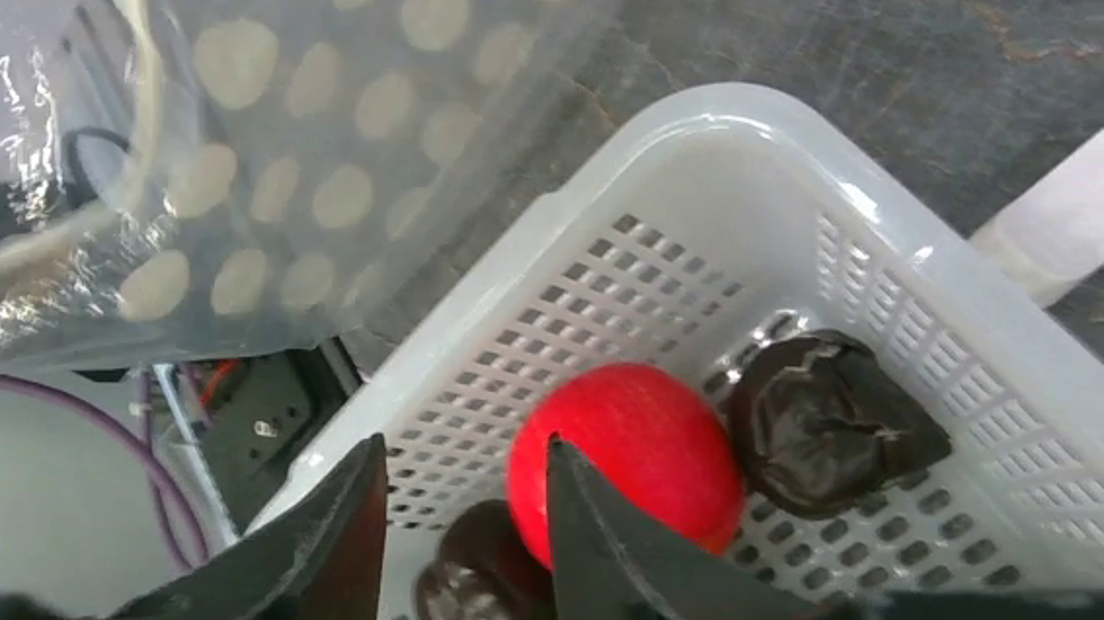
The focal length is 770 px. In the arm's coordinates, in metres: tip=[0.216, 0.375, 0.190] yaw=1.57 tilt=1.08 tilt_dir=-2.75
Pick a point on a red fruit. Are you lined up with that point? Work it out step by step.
Red fruit: pixel (638, 424)
Spot straight below the gripper: (664, 445)
Offset right in the image ≈ -0.008 m
Offset up in the image ≈ 0.007 m
Image right, in the arm's axes = (cos(yaw), sin(yaw)) = (cos(1.57), sin(1.57)) = (0.001, 1.000)
Image up, in the arm's axes = (-sin(yaw), cos(yaw)) = (-1.000, 0.001)
Move = offset right × image right + offset up × image up = -0.008 × (0.001, 1.000) + 0.007 × (-1.000, 0.001) = (-0.007, -0.008) m
Goal = tip + move = (0.216, 0.375) + (-0.007, -0.008) = (0.209, 0.367) m
Length of the move = √((-0.007)² + (-0.008)²) = 0.011 m
Lined up (within 0.02 m)? 0.011 < 0.02, so yes
